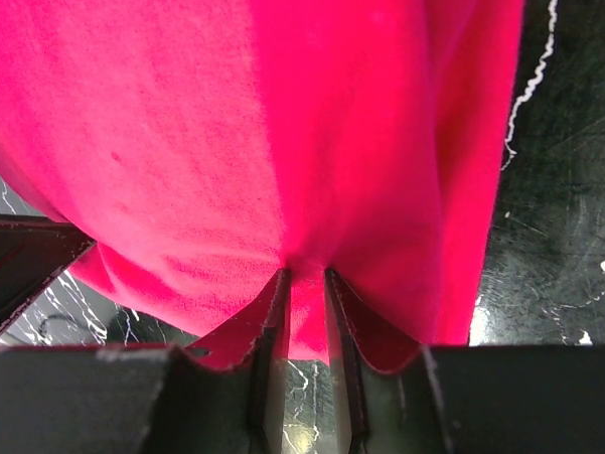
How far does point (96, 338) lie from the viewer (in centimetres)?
34.8

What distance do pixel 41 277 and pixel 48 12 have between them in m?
0.13

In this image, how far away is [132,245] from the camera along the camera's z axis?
7.84 inches

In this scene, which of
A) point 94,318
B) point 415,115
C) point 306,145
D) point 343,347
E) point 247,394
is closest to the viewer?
point 247,394

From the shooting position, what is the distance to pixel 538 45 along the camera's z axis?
0.289 feet

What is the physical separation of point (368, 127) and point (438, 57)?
0.02m

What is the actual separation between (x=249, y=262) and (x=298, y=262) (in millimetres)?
26

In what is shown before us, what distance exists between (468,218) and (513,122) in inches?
1.14

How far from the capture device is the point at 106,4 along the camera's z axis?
130 millimetres

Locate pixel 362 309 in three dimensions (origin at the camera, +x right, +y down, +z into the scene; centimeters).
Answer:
(1.6, 2.1, 10.2)

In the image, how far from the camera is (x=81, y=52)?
14.9 cm

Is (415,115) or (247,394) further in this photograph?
(415,115)

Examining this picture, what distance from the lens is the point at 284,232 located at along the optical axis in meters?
0.14

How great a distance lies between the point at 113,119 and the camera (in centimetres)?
16.1

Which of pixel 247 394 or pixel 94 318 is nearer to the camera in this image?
pixel 247 394

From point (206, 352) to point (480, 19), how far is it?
92 millimetres

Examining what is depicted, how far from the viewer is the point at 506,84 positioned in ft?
0.30

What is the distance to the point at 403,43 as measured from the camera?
0.302ft

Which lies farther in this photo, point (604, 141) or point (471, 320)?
point (471, 320)

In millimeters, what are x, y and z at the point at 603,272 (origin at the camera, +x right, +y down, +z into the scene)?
(85, 13, 108)

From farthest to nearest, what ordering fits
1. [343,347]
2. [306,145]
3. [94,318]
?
[94,318], [306,145], [343,347]

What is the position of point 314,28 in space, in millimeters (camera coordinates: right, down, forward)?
(3, -51, 101)

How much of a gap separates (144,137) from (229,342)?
10.8 cm
